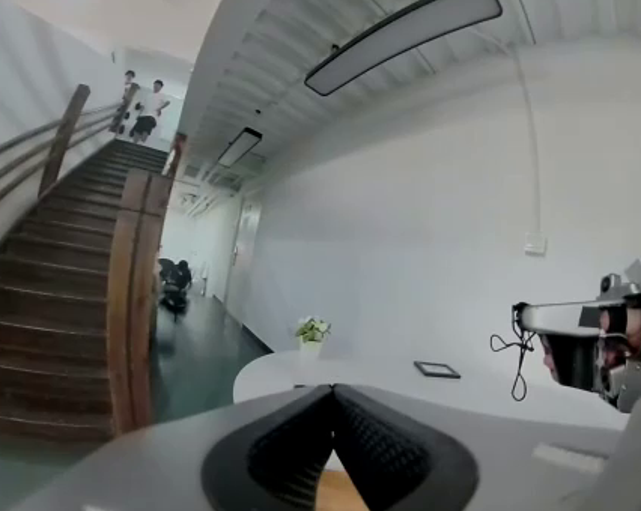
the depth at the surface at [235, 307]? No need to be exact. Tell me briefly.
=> 11 feet or so.
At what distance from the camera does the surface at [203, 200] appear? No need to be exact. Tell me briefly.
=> About 15 feet from the camera.
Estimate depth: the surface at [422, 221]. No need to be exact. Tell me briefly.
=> 4 feet from the camera.
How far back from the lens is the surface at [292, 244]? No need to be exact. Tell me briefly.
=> Maybe 8 feet.
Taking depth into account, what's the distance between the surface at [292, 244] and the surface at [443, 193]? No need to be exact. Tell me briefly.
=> About 5 feet.
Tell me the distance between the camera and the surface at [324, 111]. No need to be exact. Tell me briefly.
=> Maybe 7 feet.
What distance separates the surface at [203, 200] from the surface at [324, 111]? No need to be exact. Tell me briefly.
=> Roughly 12 feet in a straight line.
